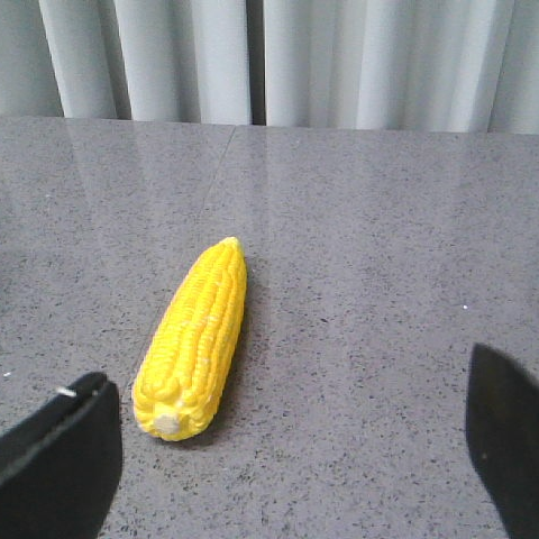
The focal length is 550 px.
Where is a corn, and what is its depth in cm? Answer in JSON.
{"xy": [179, 386], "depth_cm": 29.2}
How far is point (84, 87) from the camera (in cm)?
70.2
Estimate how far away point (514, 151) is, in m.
0.636
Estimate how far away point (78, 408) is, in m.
0.096
